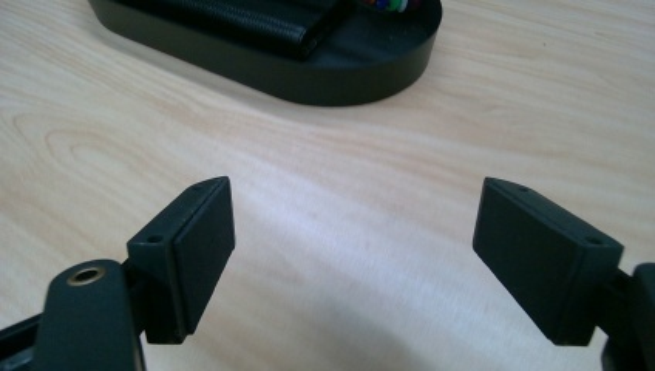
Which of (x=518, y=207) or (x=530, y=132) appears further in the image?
(x=530, y=132)

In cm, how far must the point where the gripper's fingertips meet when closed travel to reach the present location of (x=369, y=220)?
5.5

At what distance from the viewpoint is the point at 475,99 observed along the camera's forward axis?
221 millimetres

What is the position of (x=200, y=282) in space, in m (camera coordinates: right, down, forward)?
(-0.029, 0.022, 0.078)

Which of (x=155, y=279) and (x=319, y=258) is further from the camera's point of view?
(x=319, y=258)

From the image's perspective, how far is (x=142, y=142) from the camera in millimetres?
192

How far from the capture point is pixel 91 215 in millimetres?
163

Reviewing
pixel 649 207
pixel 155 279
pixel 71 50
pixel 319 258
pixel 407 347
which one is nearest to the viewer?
pixel 155 279

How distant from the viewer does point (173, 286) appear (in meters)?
0.068

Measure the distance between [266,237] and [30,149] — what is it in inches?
5.81

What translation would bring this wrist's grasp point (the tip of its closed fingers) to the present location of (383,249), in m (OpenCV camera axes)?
(0.018, 0.023, 0.043)

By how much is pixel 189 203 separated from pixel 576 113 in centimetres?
24.2

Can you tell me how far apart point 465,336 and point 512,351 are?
18 millimetres

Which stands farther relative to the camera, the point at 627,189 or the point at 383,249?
the point at 627,189

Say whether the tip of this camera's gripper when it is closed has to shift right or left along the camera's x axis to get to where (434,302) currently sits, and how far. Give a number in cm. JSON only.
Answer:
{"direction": "right", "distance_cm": 3.7}

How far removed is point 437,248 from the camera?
157 mm

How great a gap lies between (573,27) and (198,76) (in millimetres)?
304

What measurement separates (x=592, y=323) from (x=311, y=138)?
0.153 meters

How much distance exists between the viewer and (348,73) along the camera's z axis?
192 millimetres

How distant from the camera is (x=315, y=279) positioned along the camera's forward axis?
147 millimetres

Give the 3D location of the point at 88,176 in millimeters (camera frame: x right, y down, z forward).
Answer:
(-126, -4, 177)

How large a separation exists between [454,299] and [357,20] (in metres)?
0.225

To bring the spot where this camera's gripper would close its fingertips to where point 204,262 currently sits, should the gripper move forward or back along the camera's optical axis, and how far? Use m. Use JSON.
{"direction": "back", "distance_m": 0.032}

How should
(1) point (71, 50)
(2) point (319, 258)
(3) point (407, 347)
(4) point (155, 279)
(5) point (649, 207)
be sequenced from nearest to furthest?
1. (4) point (155, 279)
2. (3) point (407, 347)
3. (2) point (319, 258)
4. (5) point (649, 207)
5. (1) point (71, 50)

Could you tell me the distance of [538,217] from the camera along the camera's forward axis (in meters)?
0.076

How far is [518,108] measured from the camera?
21.6 centimetres

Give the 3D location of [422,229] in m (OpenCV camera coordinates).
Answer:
(0.046, 0.021, 0.163)
